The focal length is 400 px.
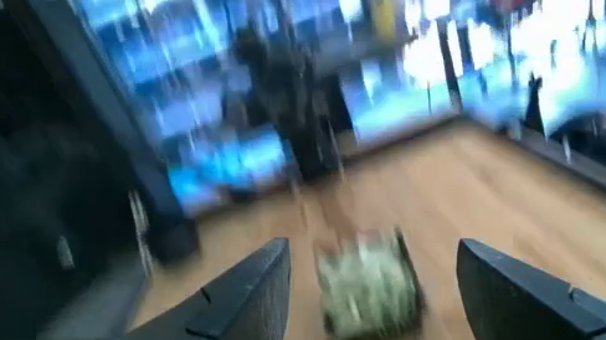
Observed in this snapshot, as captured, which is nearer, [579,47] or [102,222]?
[102,222]

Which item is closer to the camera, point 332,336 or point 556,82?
point 332,336

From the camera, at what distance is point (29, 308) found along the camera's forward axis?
0.968 meters

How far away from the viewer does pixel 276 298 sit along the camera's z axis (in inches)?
3.52

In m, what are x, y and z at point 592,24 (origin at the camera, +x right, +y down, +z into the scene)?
(2.253, -1.139, 2.961)

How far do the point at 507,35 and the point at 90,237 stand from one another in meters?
3.333

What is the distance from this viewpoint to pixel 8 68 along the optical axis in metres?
2.060

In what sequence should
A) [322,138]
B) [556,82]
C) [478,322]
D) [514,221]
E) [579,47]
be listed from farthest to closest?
[579,47] → [556,82] → [322,138] → [514,221] → [478,322]

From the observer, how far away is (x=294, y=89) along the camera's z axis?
68.5 cm

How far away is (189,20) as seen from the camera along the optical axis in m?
2.970

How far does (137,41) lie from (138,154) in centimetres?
248.5

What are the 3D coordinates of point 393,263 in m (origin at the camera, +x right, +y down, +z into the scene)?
(0.110, 0.115, 0.482)

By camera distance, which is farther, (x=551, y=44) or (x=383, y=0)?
(x=551, y=44)

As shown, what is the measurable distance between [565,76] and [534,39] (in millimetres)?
491

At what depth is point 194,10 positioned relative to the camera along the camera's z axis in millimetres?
2943

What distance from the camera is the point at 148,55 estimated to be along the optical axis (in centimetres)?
305.4

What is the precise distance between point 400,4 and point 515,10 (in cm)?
152.5

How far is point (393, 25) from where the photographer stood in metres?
1.369

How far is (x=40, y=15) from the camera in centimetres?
71.5

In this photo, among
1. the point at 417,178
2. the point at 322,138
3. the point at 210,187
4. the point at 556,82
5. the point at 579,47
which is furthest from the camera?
the point at 579,47

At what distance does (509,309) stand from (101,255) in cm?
106.0

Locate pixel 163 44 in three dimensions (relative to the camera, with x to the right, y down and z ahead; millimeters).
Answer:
(-996, -904, 3025)

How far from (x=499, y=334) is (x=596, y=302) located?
0.021m
